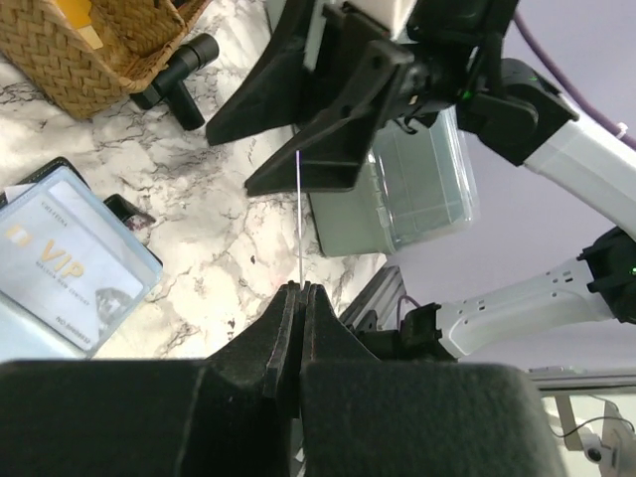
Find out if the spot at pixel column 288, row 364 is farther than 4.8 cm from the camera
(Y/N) Y
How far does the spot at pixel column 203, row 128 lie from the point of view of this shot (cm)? 39.7 cm or so.
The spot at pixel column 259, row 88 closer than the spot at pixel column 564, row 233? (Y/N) Y
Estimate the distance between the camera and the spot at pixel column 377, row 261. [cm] It's roughly 79.1 cm from the lens.
